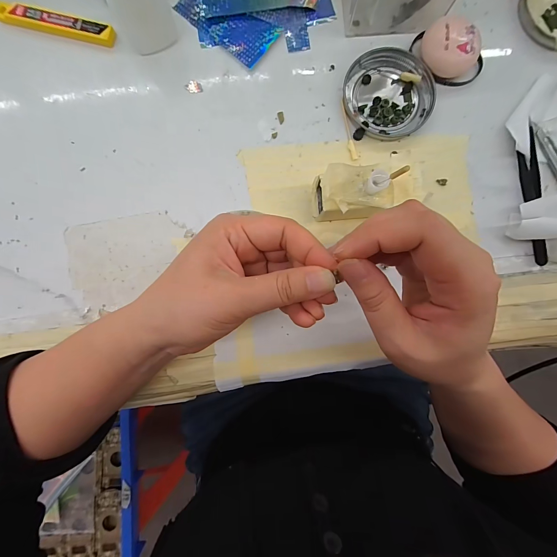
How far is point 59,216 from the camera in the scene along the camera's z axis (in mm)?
246

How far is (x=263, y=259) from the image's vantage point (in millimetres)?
187

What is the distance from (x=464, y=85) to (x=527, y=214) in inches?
5.16

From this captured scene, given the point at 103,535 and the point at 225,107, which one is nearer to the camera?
the point at 225,107

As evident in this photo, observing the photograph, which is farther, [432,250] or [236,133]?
[236,133]

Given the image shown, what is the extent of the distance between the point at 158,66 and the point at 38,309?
9.40 inches

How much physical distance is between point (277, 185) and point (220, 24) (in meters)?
0.15

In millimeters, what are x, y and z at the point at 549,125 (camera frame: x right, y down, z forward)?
(240, -136, 249)

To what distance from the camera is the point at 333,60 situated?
0.26 meters

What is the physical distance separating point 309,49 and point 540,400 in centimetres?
166.8

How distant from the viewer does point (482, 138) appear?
9.93 inches

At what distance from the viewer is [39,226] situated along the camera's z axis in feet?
0.80

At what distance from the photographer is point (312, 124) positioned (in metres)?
0.25

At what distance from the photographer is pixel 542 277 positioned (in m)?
0.25

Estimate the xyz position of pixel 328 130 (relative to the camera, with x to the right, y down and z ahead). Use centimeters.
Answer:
(4.5, -13.3, 25.2)

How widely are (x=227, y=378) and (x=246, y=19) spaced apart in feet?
1.04

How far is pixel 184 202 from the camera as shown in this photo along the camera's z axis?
0.25 meters

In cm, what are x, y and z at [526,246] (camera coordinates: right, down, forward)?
(21.9, -2.8, 24.9)

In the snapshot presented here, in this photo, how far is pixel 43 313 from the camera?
243mm

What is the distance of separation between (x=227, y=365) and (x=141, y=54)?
28.7 cm

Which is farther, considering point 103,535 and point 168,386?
point 103,535

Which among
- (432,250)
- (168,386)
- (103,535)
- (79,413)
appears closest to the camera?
(432,250)

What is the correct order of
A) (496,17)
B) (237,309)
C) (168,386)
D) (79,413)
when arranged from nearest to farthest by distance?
(237,309)
(79,413)
(168,386)
(496,17)
